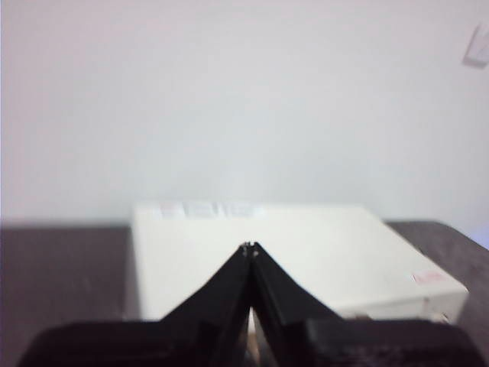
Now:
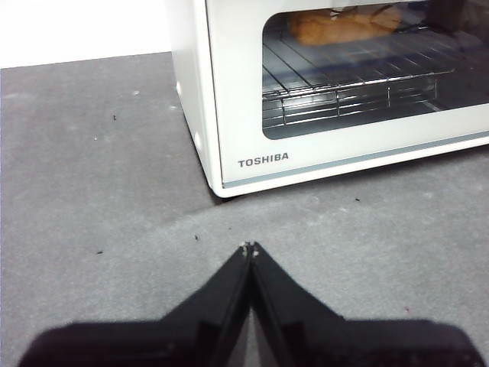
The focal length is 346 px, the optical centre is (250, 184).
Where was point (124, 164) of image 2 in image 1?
out of view
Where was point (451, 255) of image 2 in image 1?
out of view
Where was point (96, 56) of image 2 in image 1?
[52, 222]
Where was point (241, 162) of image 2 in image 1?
out of view
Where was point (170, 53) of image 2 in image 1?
[121, 228]
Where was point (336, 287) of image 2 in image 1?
out of view
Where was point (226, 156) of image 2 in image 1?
out of view
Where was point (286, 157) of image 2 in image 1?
out of view
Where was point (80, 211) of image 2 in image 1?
out of view
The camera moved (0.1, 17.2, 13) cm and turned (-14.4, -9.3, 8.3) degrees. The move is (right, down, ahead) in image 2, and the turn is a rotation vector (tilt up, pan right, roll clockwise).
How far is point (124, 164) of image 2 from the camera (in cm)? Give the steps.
Same point in image 1: out of view, so can't triangulate
Depth ≈ 35.7 cm
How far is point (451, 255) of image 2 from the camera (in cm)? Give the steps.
Same point in image 1: out of view, so can't triangulate
Depth ≈ 25.6 cm
